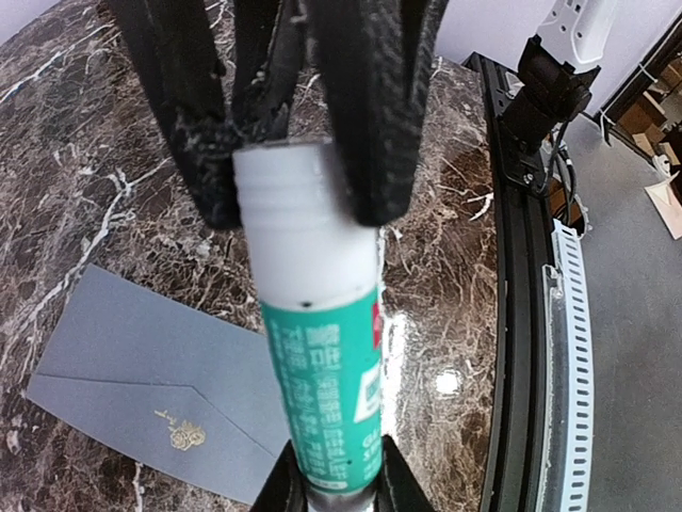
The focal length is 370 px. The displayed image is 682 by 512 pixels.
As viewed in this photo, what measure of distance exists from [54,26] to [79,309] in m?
0.461

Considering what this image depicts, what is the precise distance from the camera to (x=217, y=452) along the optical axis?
19.6cm

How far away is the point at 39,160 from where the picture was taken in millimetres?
255

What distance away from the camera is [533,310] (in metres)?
0.305

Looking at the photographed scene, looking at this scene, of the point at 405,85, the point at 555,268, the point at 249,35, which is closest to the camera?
the point at 405,85

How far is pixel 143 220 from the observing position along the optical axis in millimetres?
256

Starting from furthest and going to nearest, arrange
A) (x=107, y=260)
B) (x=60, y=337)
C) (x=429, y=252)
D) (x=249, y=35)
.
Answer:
(x=429, y=252) > (x=107, y=260) > (x=60, y=337) > (x=249, y=35)

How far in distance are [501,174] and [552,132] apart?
6.24 inches

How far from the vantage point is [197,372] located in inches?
8.48

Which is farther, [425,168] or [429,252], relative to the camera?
[425,168]

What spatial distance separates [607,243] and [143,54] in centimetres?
50.9

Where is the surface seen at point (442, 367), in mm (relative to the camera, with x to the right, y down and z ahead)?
(83, 82, 258)

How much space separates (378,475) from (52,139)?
1.242 ft

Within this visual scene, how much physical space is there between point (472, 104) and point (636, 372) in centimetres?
39.5

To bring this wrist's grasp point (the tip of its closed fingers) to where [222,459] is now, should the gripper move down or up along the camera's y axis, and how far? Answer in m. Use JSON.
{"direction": "down", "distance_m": 0.070}

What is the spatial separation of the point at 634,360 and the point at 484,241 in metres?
0.240

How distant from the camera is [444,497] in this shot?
0.211m

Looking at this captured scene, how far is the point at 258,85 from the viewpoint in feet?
0.206

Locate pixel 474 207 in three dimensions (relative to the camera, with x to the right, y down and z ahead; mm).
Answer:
(142, -50, 343)

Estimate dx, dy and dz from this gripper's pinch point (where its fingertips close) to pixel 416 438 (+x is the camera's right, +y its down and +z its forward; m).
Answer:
(0.056, 0.072, 0.136)

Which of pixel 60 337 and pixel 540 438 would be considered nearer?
pixel 60 337

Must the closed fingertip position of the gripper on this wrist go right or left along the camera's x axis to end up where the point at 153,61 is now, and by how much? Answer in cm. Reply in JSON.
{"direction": "left", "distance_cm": 2.6}

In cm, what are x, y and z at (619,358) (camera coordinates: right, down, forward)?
(31.1, 10.9, 30.0)

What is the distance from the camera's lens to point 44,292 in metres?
0.210

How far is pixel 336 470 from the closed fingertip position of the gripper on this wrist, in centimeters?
3.0

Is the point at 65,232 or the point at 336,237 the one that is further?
the point at 65,232

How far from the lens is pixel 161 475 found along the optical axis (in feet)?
0.594
